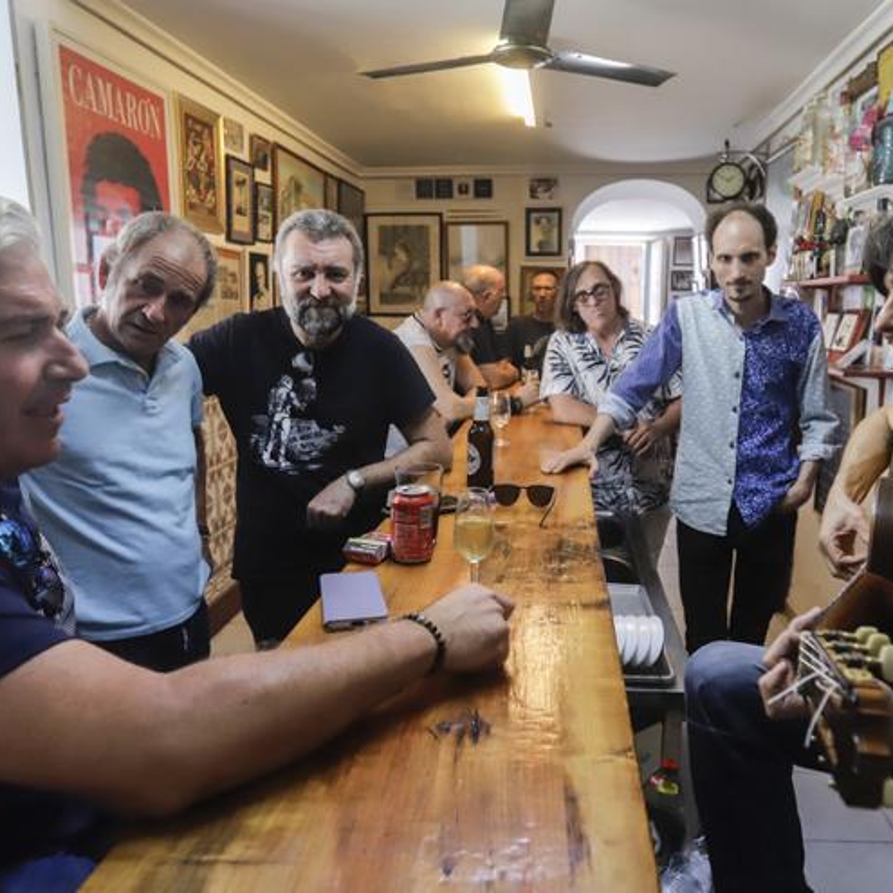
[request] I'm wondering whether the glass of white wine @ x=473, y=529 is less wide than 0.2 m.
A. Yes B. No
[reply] A
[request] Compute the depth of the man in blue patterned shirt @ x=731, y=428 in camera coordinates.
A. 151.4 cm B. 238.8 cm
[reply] B
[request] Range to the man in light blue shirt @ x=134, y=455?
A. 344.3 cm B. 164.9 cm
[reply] B
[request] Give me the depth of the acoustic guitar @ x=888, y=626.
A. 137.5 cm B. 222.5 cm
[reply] A
